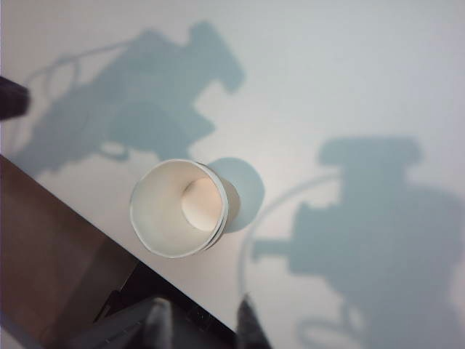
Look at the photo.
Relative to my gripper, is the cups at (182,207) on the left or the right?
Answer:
left
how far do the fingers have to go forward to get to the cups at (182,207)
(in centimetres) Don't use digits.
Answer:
twenty centimetres
